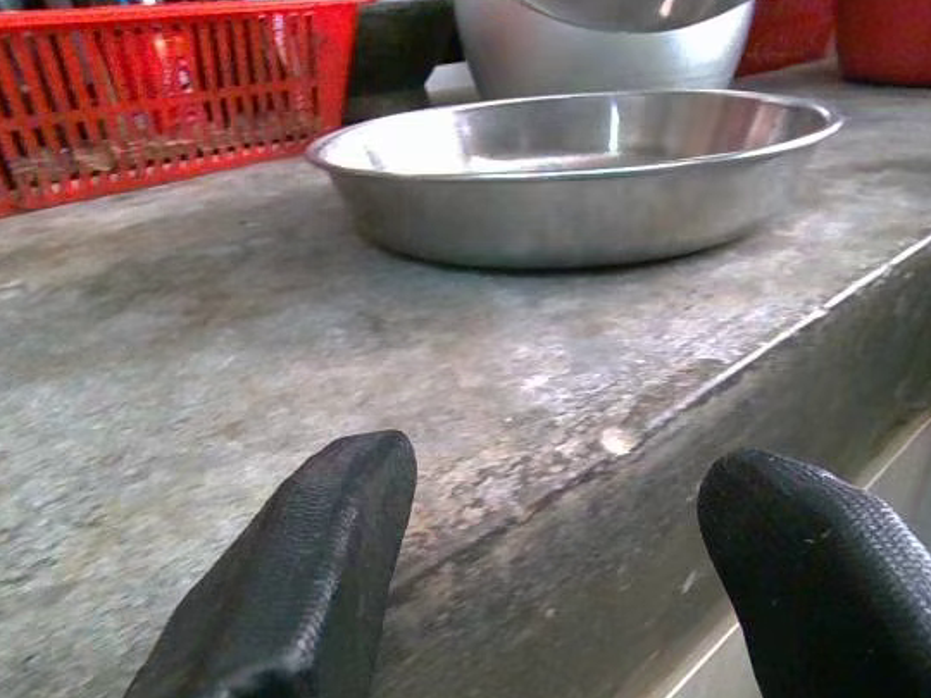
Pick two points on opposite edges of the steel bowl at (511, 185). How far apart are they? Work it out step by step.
Actual span ≈ 14.4 cm
Edges: (343, 197), (802, 165)
Span in pixels = sqrt((802 - 343)^2 + (197 - 165)^2) = 460 px
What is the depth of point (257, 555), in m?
0.069
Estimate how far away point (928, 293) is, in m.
0.233
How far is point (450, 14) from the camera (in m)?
0.535
